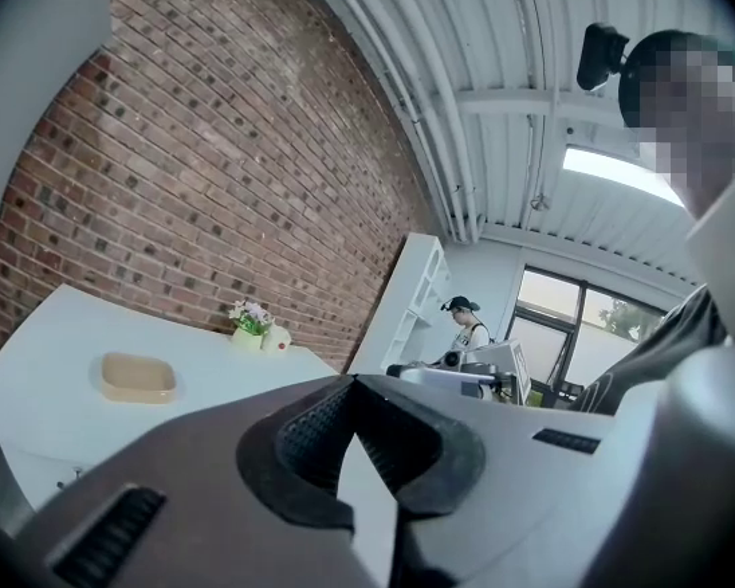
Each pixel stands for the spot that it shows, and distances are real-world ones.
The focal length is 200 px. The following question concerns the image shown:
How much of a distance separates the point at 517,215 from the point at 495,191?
522 millimetres

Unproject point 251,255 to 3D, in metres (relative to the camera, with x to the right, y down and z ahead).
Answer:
(-0.515, -0.164, 0.806)

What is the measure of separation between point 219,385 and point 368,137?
1496mm

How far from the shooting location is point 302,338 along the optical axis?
1212 mm

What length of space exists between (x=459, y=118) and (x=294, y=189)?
1233mm

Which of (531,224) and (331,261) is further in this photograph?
(531,224)

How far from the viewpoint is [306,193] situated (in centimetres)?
91.4

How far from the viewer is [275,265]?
3.013 feet

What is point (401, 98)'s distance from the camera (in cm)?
112.5

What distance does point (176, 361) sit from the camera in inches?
17.87

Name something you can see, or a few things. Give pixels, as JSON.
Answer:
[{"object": "container", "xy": [138, 376]}]

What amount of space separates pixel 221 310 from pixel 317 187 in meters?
0.764

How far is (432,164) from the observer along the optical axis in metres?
1.573

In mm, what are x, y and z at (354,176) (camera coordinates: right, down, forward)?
(-74, -726, 1125)

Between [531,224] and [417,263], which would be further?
[531,224]

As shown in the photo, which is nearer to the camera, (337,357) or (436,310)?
(337,357)

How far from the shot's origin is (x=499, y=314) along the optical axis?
2316mm

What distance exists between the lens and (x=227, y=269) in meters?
0.737
